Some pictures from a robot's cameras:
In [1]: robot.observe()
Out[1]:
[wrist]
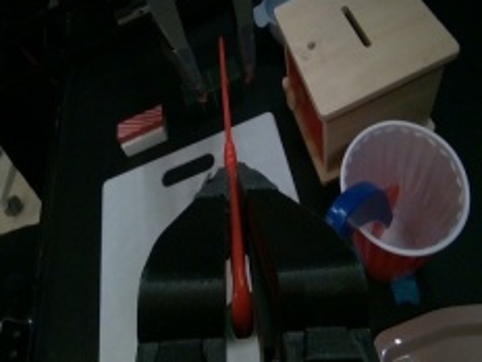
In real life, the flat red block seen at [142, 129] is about 7 cm long.
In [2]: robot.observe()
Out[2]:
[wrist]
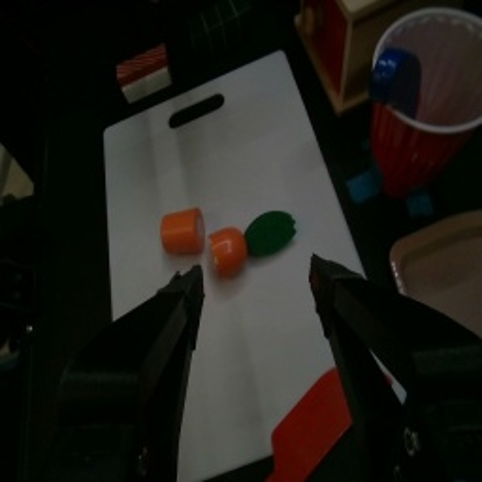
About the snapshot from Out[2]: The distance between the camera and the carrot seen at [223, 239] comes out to 30 cm.
